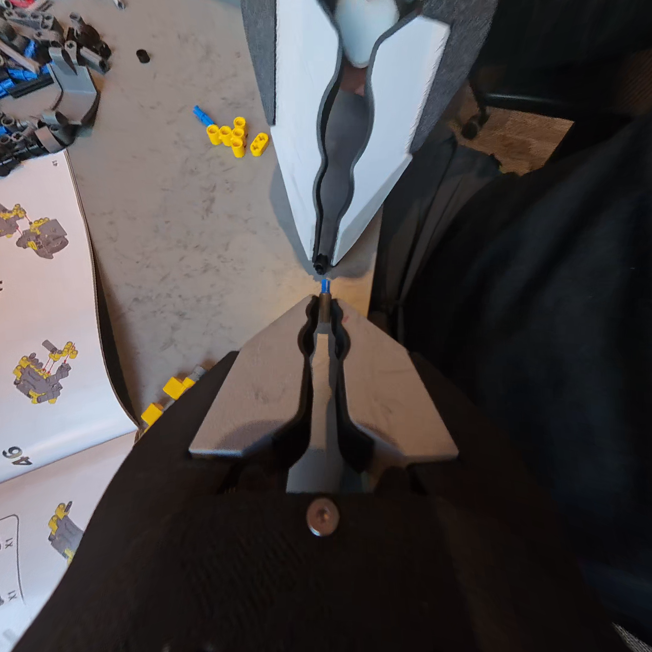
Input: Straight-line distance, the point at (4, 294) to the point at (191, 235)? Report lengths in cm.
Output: 10.2 centimetres.
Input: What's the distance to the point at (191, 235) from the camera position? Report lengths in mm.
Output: 168 millimetres.
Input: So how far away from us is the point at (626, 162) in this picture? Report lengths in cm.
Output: 14.2 centimetres.
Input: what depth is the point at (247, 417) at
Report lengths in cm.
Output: 7.2 centimetres.
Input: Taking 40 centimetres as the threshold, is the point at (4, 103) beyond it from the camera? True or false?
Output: False.
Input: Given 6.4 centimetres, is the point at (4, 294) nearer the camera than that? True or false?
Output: False.
